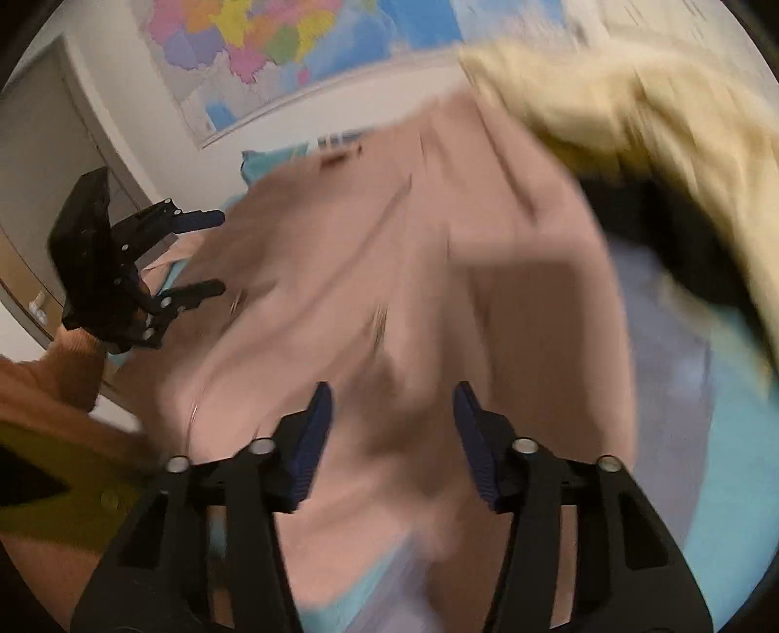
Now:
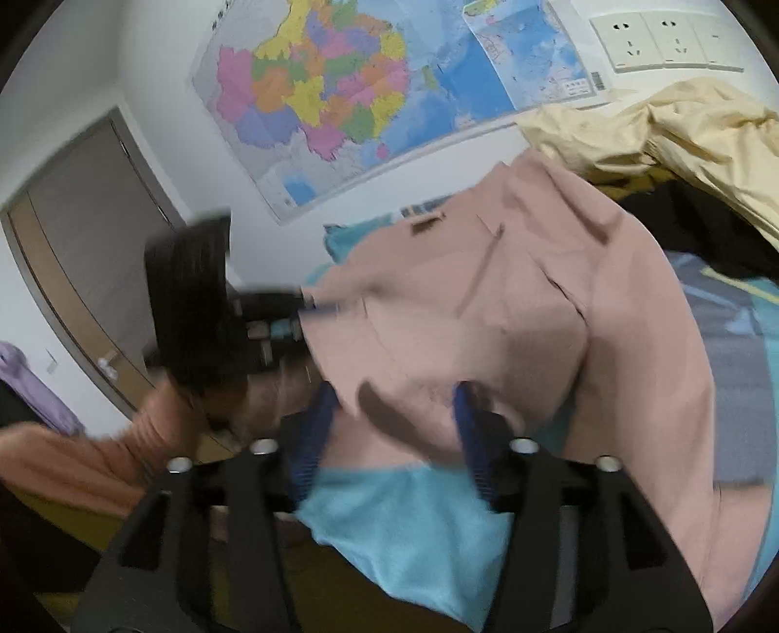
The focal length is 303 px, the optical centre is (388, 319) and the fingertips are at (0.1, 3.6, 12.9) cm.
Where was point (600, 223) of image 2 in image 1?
[527, 185]
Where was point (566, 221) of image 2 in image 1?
[490, 175]
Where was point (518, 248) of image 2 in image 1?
[425, 202]
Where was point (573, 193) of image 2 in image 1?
[504, 143]
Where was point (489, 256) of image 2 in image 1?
[392, 209]
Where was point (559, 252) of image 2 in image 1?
[469, 212]
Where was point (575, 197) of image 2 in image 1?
[506, 149]
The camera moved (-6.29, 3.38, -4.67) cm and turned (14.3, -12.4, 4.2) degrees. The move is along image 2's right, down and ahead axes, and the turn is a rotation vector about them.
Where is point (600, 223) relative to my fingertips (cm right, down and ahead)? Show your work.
Same point in image 1: (527, 185)
Lens distortion: too large to triangulate
Depth ~ 20.2 cm
Right of the camera ~ 18.1 cm
Down from the camera ~ -8.2 cm
From the fingertips = (right, down, depth) - fingertips = (18.1, -8.2, 20.2) - (0.1, 3.6, 12.9) = (18.0, -11.8, 7.3) cm
Would the fingertips close on that exact spot? no
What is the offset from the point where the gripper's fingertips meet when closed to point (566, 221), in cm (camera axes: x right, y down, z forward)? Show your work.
Same point in image 1: (490, 175)
Lens distortion: too large to triangulate
Depth ~ 25.0 cm
Right of the camera ~ 17.6 cm
Down from the camera ~ -9.7 cm
From the fingertips = (right, down, depth) - fingertips = (17.6, -9.7, 25.0) - (0.1, 3.6, 12.9) = (17.5, -13.3, 12.1) cm
Would the fingertips close on that exact spot? no
